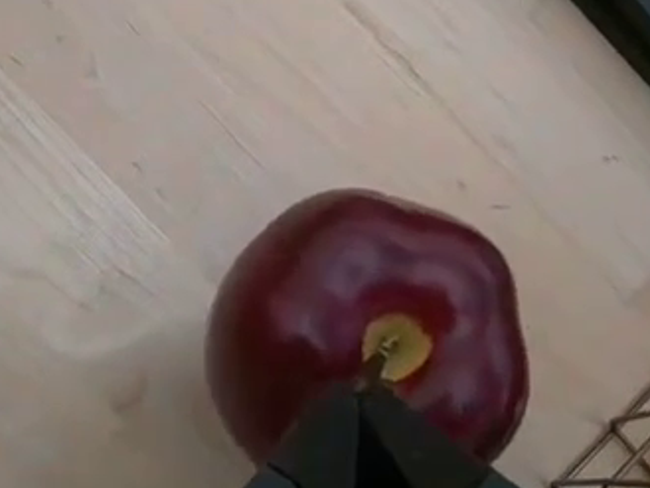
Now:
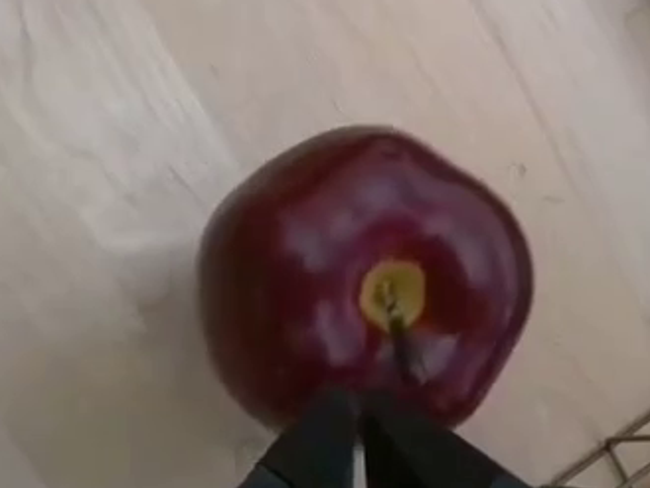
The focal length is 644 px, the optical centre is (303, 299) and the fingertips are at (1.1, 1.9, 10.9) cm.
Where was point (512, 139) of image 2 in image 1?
[445, 158]
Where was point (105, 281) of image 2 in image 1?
[79, 390]
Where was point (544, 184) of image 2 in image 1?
[489, 195]
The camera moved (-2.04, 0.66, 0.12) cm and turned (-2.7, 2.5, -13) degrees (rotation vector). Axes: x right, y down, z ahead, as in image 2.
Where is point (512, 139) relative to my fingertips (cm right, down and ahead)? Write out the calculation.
In image 1: (445, 158)
Lens distortion: small
Corrected for the turn = (445, 158) rotated by (2.7, -2.5, 13) degrees = (449, 160)
Disparity in x = 449 - 512 = -63 px
Pixels from centre = 449 - 303 = 146 px
Depth = (focal length * move right - pixels from centre * move ahead) / disparity = (644 * (-2.04) - 146 * 0.12) / (-63) = (-1313.76 - 17.52) / (-63) = -1331.28 / (-63) = 21.1 cm
Right of the camera = (x - centre x) * depth / focal length = (512 - 303) * 21.1 / 644 = 6.8 cm
Down from the camera = (y - centre y) * depth / focal length = (139 - 299) * 21.1 / 644 = -5.2 cm
Offset = (right, down, depth) - fingertips = (6.8, -5.2, 21.1) - (1.1, 1.9, 10.9) = (5.7, -7.1, 10.2) cm
Is that point where the fingertips would close? no
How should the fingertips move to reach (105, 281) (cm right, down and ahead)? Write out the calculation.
In image 1: (79, 390)
Lens distortion: small
Corrected for the turn = (79, 390) rotated by (2.7, -2.5, 13) degrees = (37, 304)
Disparity in x = 37 - 105 = -68 px
Pixels from centre = 37 - 303 = -266 px
Depth = (focal length * move right - pixels from centre * move ahead) / disparity = (644 * (-2.04) - (-266) * 0.12) / (-68) = (-1313.76 - (-31.92)) / (-68) = -1281.84 / (-68) = 18.9 cm
Right of the camera = (x - centre x) * depth / focal length = (105 - 303) * 18.9 / 644 = -5.8 cm
Down from the camera = (y - centre y) * depth / focal length = (281 - 299) * 18.9 / 644 = -0.5 cm
Offset = (right, down, depth) - fingertips = (-5.8, -0.5, 18.9) - (1.1, 1.9, 10.9) = (-6.9, -2.4, 8.0) cm
Is that point where the fingertips would close? no
